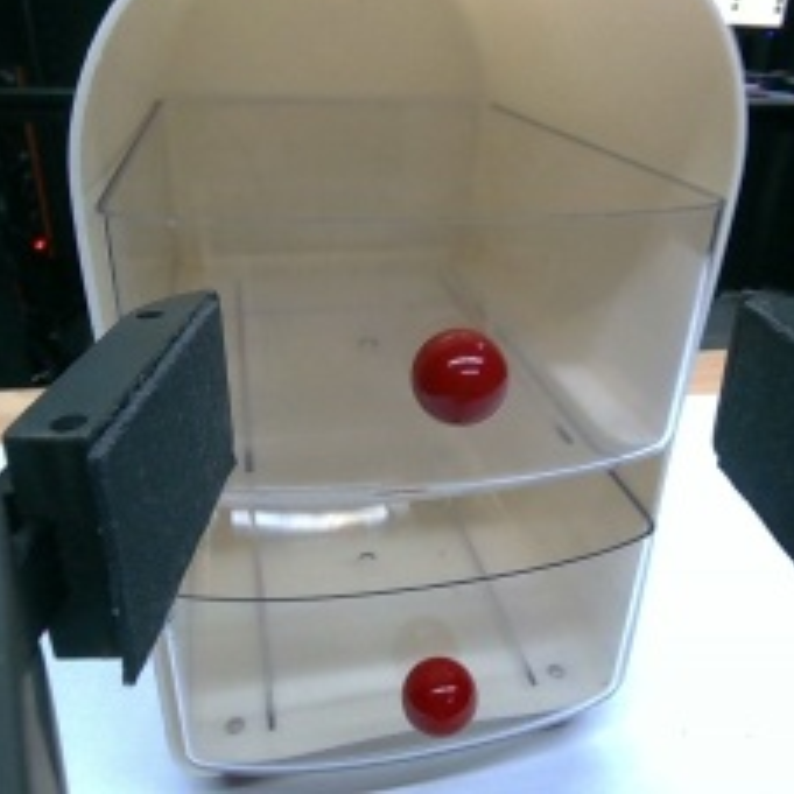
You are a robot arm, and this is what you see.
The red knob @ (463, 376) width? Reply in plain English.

The red knob @ (463, 376) has a width of 1.7 cm.

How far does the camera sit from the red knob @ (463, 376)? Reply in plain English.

The camera sees the red knob @ (463, 376) at a depth of 13.1 cm.

